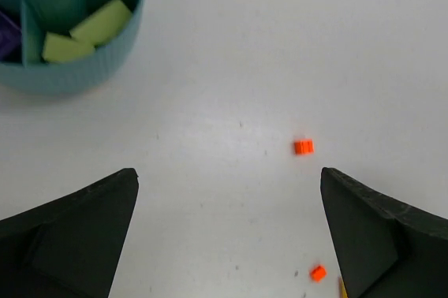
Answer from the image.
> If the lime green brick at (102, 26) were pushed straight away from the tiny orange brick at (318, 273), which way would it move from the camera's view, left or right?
left
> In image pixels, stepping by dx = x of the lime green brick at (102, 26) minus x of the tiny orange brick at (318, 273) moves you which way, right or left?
left
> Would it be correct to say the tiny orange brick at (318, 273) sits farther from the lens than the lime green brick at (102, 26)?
yes
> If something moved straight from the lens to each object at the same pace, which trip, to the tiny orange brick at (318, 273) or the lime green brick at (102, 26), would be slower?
the tiny orange brick
